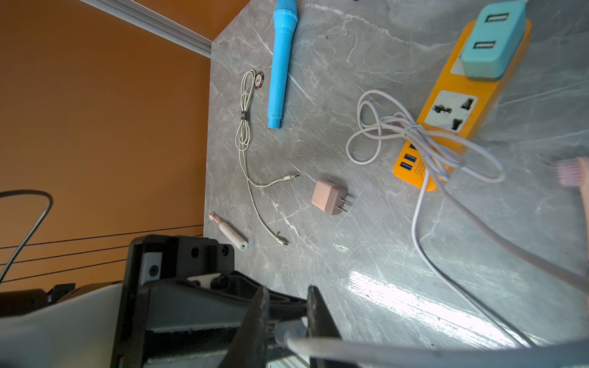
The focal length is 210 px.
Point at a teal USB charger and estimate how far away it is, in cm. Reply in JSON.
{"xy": [492, 41], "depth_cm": 15.6}
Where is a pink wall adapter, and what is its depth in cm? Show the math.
Position in the image: (329, 197)
Opposite edges: (313, 192), (344, 203)
Size in pixels = sqrt((344 - 313)^2 + (203 - 192)^2) = 33 px
Actual size: about 5.1 cm
Depth = focal length * actual size / size in pixels = 210 * 5.1 / 33 = 32.5 cm
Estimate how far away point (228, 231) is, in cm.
55.6
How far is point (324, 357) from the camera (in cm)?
6.2
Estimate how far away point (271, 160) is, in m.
0.467
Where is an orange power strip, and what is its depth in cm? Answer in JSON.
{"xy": [445, 104], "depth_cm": 21.3}
